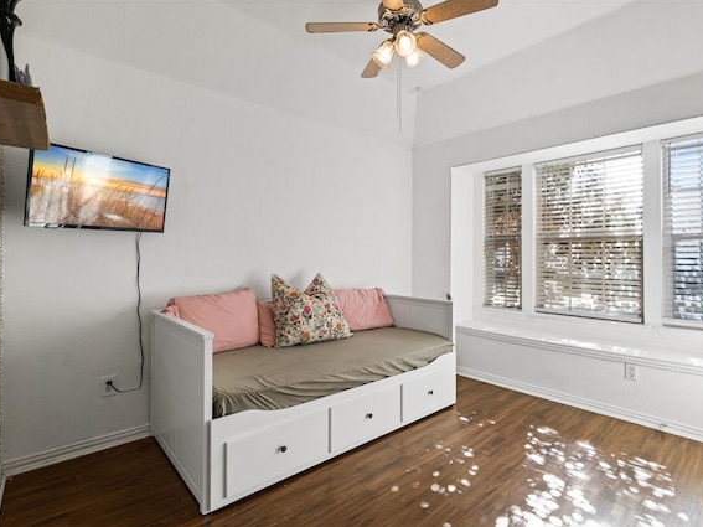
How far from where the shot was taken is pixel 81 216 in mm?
2145

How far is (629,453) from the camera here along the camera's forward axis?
7.38ft

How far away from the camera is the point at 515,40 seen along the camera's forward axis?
107 inches

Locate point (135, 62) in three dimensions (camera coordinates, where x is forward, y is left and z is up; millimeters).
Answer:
(2432, 1334, 1245)

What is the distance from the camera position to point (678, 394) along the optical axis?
249 centimetres

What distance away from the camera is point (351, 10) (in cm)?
240

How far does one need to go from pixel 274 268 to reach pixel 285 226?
1.18 feet

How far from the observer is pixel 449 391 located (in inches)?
116

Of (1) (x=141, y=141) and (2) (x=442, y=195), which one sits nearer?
(1) (x=141, y=141)

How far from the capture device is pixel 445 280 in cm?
391

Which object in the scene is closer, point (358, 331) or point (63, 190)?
point (63, 190)

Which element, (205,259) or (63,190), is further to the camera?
(205,259)

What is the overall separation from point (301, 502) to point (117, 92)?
2555 millimetres

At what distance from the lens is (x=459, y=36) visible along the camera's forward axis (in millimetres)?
2659

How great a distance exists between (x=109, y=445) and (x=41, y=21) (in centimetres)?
241

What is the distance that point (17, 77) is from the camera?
1.31 metres

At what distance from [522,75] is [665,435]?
108 inches

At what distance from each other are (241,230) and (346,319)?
3.58 feet

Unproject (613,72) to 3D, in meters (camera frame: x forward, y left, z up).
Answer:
(2.65, -1.84, 1.34)

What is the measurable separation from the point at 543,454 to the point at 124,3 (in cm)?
351

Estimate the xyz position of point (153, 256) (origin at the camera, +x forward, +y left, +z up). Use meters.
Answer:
(2.55, 1.29, 0.05)

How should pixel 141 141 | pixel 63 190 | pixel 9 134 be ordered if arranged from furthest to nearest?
pixel 141 141 → pixel 63 190 → pixel 9 134

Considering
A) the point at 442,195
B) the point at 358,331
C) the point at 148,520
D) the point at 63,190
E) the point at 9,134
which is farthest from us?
the point at 442,195
